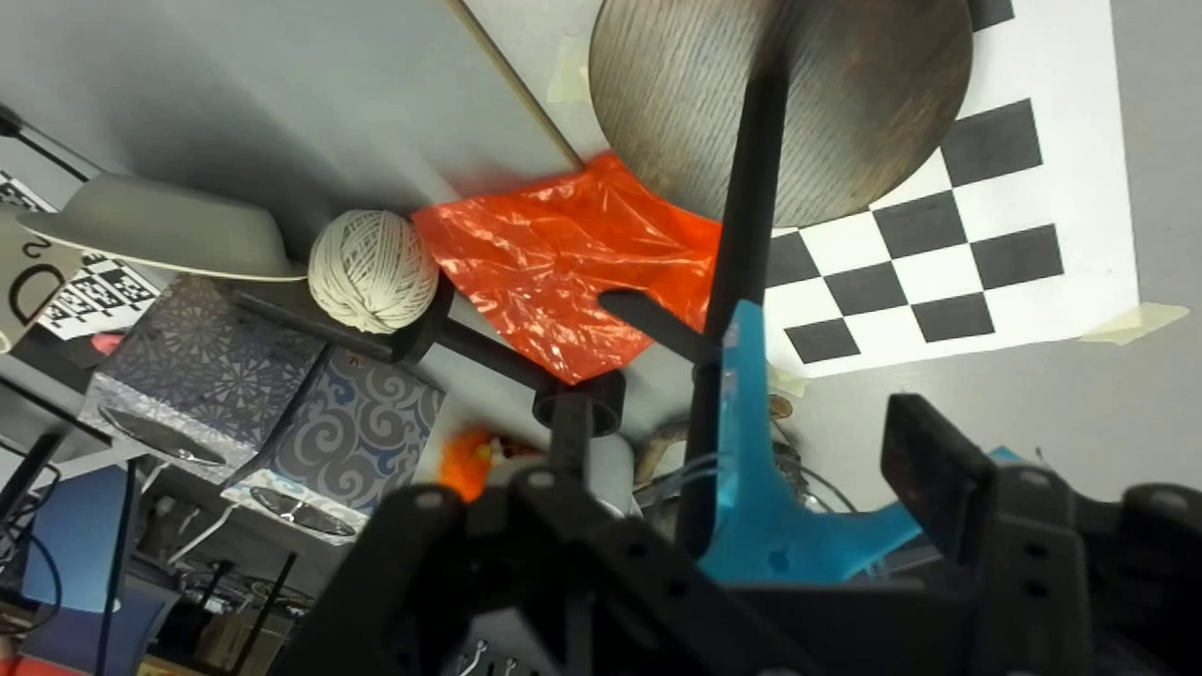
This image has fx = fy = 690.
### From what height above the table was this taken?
It's 0.304 m up.

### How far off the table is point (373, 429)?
It's 0.066 m up.

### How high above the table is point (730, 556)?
Its height is 0.249 m.

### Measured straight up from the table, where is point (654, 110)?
It's 0.016 m up.

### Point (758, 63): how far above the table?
It's 0.016 m up.

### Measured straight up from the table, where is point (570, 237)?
Its height is 0.027 m.

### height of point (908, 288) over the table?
It's 0.000 m up.

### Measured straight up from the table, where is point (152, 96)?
Its height is 0.000 m.

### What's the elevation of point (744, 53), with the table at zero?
Its height is 0.016 m.

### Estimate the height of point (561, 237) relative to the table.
Its height is 0.028 m.

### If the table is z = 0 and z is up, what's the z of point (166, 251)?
Its height is 0.093 m.

